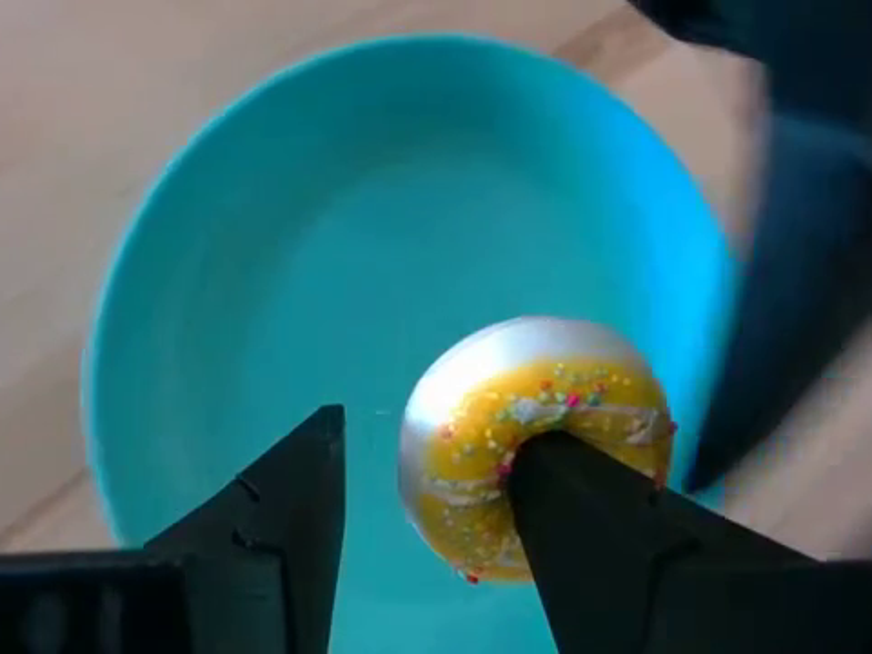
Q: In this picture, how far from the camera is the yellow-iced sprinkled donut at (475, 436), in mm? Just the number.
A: 89
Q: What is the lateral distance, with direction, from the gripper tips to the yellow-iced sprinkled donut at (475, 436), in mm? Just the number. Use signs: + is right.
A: +4
